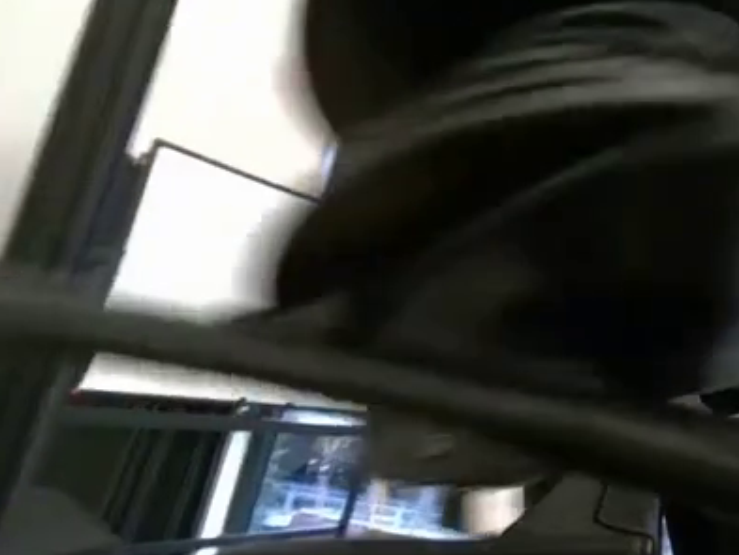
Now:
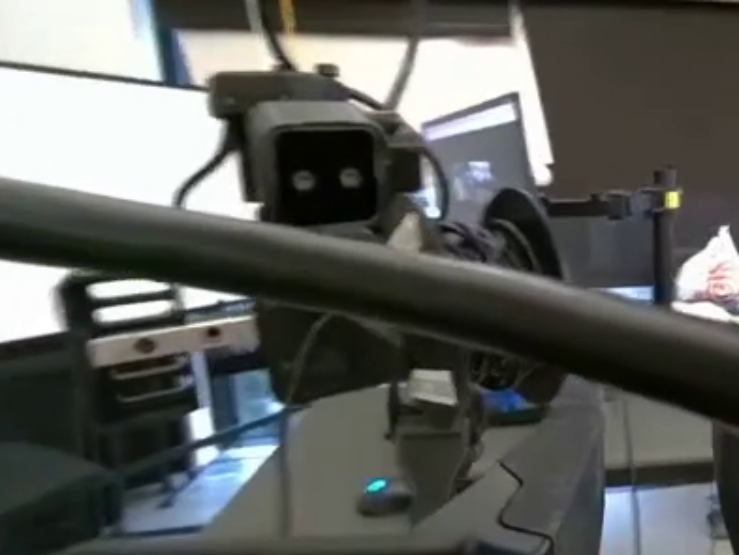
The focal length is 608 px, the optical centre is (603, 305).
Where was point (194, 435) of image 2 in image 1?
[203, 532]
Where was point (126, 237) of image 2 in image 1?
moved
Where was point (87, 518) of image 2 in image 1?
out of view
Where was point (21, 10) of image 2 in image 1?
[242, 128]
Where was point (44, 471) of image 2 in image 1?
[63, 528]
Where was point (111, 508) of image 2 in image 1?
out of view
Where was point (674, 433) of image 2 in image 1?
out of view
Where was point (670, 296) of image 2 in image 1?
out of view
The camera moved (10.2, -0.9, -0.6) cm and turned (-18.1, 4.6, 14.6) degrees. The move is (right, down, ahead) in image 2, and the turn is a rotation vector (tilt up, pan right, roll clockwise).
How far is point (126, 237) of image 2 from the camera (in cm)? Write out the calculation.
In image 1: it moved, so can't triangulate
Depth ≈ 5.4 cm
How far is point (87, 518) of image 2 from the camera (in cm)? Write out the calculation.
In image 1: out of view, so can't triangulate
Depth ≈ 225.3 cm
